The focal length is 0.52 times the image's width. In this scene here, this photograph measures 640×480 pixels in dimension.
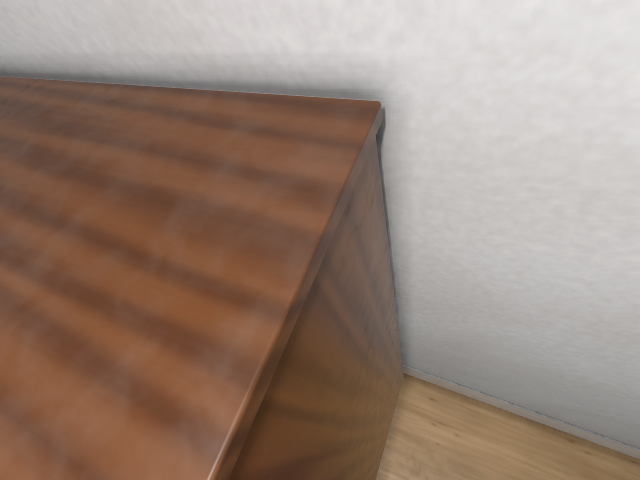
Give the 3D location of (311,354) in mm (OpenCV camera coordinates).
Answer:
(-8, 110, 328)

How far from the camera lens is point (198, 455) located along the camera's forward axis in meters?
0.20

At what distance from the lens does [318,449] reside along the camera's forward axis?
43.3 centimetres

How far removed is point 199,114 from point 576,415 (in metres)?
1.41

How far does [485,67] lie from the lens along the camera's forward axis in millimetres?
281

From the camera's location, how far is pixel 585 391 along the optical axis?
2.865ft

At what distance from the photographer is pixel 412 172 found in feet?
1.38

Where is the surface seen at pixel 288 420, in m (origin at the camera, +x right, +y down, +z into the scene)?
(-0.029, 0.164, 0.310)

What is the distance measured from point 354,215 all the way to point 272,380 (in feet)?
0.59

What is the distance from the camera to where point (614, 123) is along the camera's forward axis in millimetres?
280

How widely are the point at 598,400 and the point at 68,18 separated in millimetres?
1341

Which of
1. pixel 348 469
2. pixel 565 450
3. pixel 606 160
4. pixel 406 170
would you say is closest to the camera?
pixel 606 160

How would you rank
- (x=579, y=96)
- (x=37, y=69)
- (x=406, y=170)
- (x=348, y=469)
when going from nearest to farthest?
(x=579, y=96) → (x=406, y=170) → (x=37, y=69) → (x=348, y=469)

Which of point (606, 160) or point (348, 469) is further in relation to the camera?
point (348, 469)

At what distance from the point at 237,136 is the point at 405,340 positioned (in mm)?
961

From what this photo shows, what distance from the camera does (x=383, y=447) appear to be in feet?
4.64

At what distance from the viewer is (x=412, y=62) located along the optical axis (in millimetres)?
301

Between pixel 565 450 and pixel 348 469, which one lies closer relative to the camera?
pixel 348 469

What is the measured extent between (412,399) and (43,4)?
168.7 centimetres

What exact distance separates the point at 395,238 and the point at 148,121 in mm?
397

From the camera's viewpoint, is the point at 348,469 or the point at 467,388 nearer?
the point at 348,469

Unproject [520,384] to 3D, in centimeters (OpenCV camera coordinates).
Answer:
(61.7, 44.5, 104.6)

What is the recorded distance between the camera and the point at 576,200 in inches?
14.25
